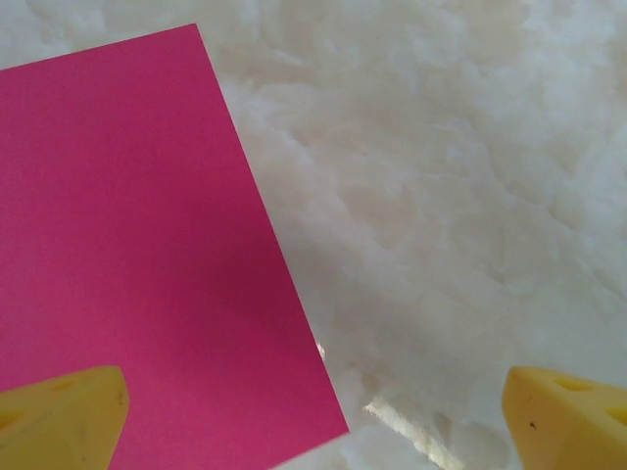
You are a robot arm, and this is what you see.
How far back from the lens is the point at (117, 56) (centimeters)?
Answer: Approx. 16.2 centimeters.
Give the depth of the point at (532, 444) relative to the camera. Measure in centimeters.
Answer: Approx. 8.2 centimeters.
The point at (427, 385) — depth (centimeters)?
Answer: Approx. 16.8 centimeters.
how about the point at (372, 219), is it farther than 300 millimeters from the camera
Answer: No.
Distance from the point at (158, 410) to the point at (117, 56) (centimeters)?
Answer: Approx. 14.7 centimeters.
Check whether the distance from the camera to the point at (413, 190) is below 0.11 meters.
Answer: No.
